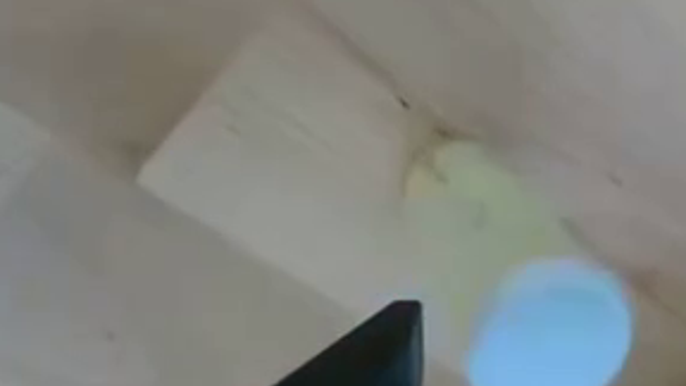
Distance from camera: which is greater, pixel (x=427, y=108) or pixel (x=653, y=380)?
Pixel (x=653, y=380).
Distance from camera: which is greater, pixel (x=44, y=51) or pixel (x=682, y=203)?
Pixel (x=682, y=203).
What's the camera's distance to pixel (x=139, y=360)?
Approx. 18.5 centimeters.
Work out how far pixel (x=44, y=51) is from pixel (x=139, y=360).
Approx. 7.1 centimeters.
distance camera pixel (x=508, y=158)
Approx. 17.2 centimeters.
